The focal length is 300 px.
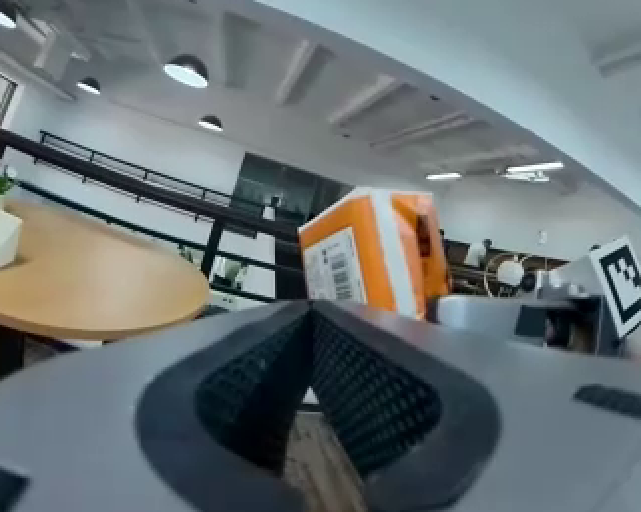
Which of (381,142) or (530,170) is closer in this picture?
(530,170)

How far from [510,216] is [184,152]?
6.01 m

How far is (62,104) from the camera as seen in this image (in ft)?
13.03

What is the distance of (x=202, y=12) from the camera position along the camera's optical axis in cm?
270.7

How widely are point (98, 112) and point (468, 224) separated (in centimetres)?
731.8

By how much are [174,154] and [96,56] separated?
2469 mm

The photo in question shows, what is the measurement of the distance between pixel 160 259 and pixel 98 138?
5159 millimetres

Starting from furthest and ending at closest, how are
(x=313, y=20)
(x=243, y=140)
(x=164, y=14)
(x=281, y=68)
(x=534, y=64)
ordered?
(x=243, y=140) > (x=281, y=68) > (x=164, y=14) > (x=534, y=64) > (x=313, y=20)

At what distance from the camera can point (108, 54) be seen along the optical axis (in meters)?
3.91

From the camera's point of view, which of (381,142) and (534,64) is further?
(381,142)

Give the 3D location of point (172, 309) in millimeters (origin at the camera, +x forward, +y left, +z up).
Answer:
(762, 378, -155)

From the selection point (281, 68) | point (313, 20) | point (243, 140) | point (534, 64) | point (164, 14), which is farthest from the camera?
point (243, 140)

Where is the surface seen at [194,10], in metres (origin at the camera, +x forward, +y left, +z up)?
(2.664, 1.585, 2.902)

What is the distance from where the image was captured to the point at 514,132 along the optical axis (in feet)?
5.79

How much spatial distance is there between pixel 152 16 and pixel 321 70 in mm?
2620

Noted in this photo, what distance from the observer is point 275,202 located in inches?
217.81

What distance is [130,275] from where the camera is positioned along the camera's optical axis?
0.82m

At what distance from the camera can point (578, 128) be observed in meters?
1.85

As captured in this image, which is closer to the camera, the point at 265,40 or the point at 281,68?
the point at 265,40

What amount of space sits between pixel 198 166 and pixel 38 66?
3.00 meters

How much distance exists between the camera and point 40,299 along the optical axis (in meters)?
0.51

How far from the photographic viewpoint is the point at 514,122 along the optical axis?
162.7cm

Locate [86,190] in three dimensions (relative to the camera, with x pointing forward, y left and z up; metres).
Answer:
(4.422, 4.129, 0.898)
